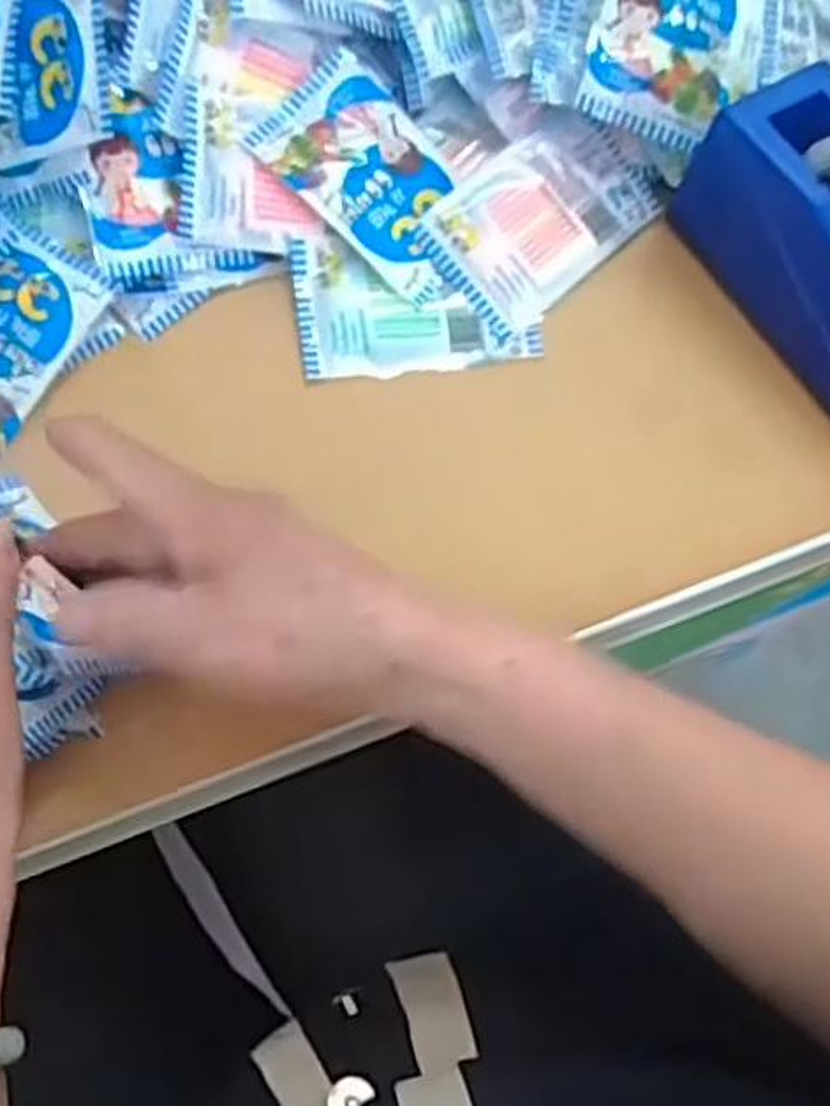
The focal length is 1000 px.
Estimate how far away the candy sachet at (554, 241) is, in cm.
44.3
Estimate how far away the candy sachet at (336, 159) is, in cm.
43.8
